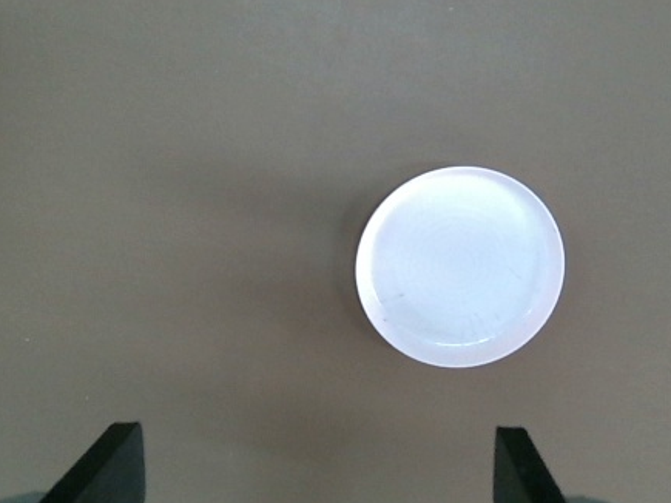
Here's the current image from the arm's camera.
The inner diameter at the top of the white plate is 171 mm.
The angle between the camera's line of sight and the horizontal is 75°.
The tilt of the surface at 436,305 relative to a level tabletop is 0°.
